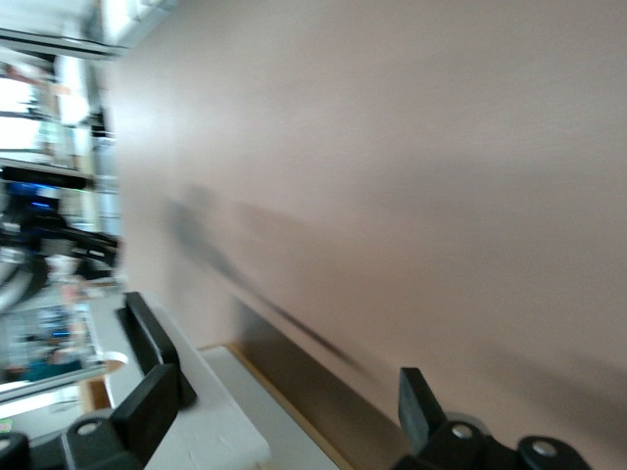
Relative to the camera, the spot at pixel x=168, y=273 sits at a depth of 0.867m.
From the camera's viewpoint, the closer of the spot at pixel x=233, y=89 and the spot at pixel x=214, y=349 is the spot at pixel x=233, y=89.
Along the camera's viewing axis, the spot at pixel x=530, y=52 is 0.198m out.
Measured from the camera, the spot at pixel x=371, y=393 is 0.330m away.
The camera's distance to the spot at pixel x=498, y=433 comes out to 0.235m.
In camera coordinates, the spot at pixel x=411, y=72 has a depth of 0.260m.
